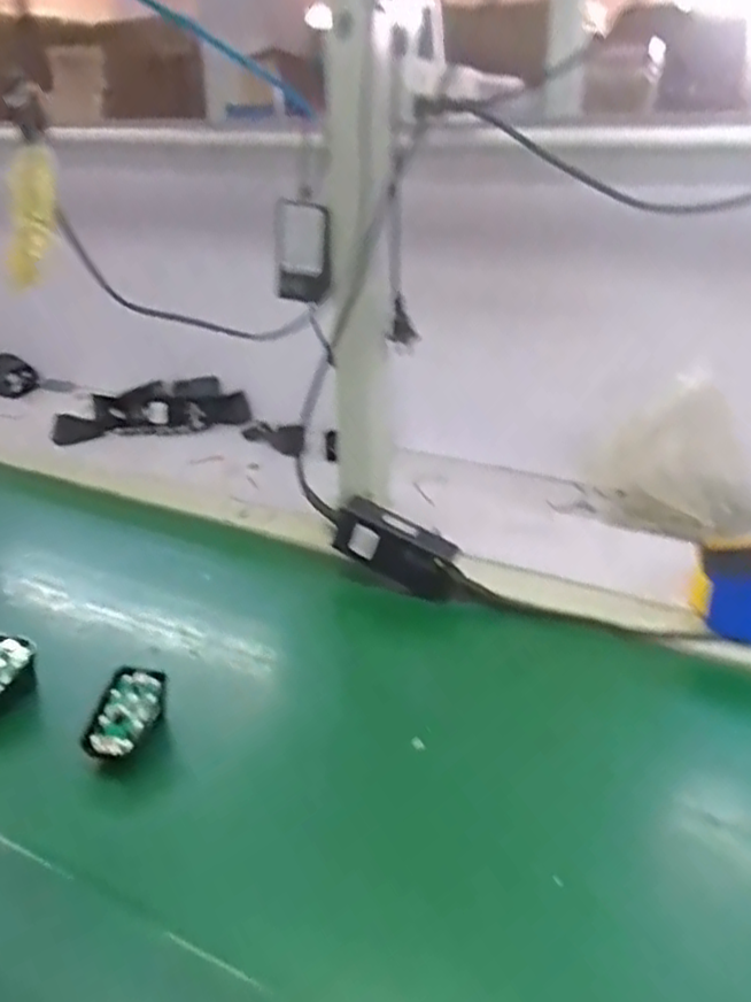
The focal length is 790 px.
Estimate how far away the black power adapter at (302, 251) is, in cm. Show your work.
Edge pixels: (301, 201), (303, 303)
Actual span: about 9.0 cm
Span in the image = sqrt((303 - 301)^2 + (303 - 201)^2) = 102 px
Depth = focal length * actual span / span in the image = 790 * 9.0 / 102 = 69.7 cm
